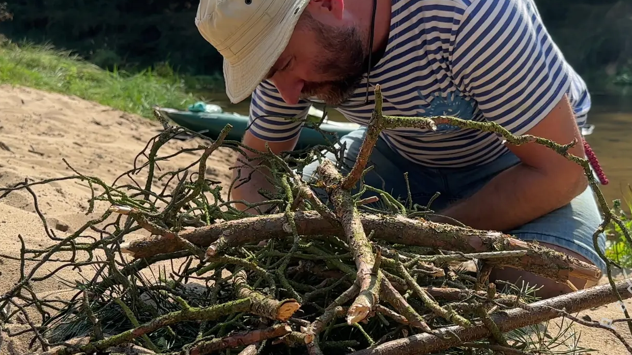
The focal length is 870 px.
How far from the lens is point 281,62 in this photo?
226 cm

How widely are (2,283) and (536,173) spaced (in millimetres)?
1539

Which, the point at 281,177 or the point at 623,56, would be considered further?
the point at 623,56

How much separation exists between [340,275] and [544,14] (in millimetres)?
23285

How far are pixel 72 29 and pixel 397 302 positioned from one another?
2330 centimetres

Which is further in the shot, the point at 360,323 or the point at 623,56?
the point at 623,56

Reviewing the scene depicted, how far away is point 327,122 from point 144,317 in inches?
135

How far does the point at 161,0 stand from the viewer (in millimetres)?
24505

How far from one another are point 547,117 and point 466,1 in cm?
40

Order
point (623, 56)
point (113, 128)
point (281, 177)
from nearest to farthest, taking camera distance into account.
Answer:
point (281, 177), point (113, 128), point (623, 56)

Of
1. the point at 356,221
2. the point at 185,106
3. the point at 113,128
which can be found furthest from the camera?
the point at 185,106

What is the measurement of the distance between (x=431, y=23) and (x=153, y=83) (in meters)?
7.78

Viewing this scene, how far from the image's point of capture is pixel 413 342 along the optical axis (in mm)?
1694

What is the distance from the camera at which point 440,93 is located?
260cm

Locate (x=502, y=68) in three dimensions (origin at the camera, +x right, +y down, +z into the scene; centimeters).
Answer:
(52, -30, 241)

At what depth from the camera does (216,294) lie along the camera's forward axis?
74.2 inches

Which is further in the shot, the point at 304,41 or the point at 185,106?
the point at 185,106

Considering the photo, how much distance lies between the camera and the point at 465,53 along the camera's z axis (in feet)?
8.03

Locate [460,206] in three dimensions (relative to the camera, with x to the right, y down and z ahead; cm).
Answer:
(45, 9, 269)

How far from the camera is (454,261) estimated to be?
1.84 m

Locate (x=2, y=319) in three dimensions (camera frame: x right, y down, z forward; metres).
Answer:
(-0.73, 0.33, 2.00)

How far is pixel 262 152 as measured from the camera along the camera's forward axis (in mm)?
2318

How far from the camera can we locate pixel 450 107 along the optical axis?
2.58 m
